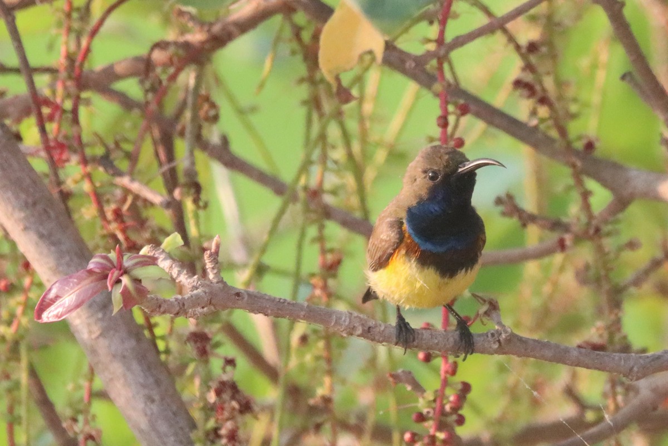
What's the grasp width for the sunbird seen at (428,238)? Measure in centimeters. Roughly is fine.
approx. 4 cm
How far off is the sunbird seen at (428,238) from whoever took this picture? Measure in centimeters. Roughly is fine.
approx. 50 cm
